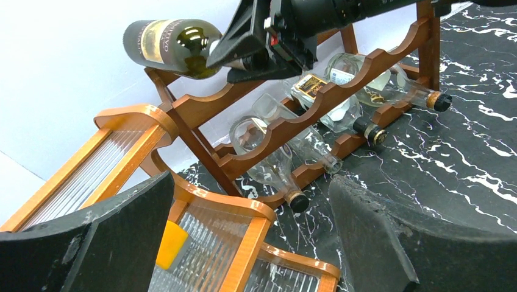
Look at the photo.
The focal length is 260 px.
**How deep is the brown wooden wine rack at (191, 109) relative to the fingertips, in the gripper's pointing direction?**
It's 152 millimeters.

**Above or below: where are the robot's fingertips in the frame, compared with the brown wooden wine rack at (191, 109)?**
In the frame, the robot's fingertips are below the brown wooden wine rack at (191, 109).

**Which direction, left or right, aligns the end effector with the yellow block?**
Hmm, left.

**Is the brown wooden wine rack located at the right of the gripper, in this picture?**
no

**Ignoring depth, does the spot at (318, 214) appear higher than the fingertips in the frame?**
No.

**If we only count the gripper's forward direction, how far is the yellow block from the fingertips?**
Roughly 25 millimeters.

